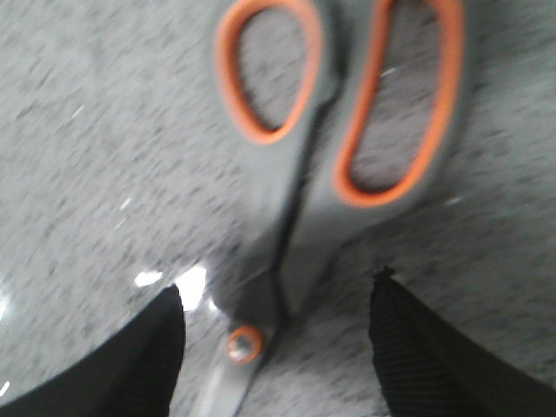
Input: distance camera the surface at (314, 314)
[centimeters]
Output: Approx. 14.3cm
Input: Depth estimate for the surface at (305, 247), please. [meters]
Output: Approx. 0.138m
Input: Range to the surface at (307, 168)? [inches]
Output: Approx. 5.4in
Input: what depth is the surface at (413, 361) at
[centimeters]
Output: Approx. 8.7cm
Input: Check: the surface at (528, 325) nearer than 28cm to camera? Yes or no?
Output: Yes
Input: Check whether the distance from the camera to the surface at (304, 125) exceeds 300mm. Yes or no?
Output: No
